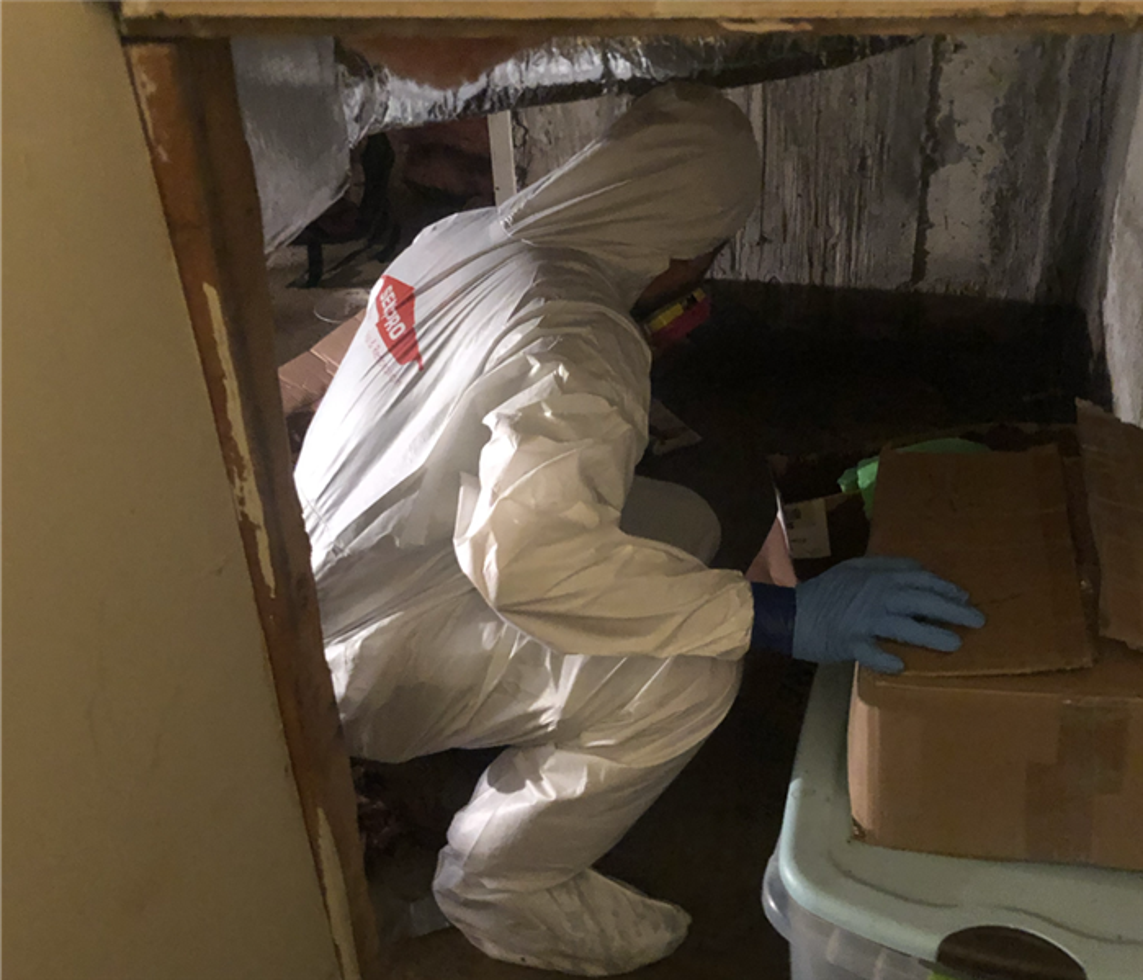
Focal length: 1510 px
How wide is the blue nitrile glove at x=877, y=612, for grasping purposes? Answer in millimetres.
About 111 mm, judging by the image.
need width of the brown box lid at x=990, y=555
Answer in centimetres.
That'd be about 24.8 cm.
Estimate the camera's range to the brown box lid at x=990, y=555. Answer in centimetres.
Approximately 147.2 cm.
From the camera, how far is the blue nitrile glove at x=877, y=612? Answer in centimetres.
I'd say 142.9 cm.
